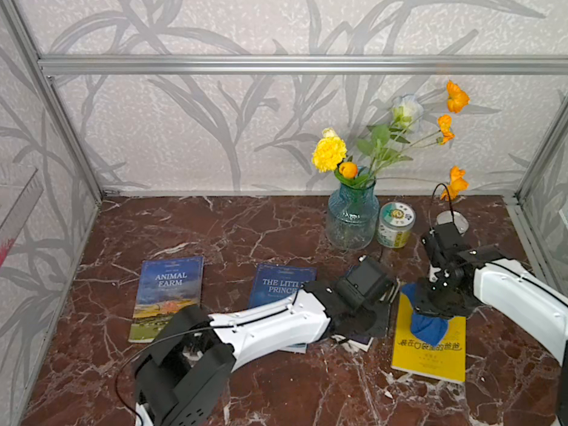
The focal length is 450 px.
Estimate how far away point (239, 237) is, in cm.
114.4
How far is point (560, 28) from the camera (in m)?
0.92
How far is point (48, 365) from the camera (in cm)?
92.8
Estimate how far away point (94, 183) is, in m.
1.22
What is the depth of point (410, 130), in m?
1.05
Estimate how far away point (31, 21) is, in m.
0.90
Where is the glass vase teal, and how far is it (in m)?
(350, 217), 1.030 m
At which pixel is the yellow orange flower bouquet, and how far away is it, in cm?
(382, 146), 94.5 cm
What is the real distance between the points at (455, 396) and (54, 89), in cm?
107.4
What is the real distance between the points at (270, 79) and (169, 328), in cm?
68.1
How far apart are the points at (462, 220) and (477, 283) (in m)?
0.49
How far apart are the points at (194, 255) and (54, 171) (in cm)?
38.7
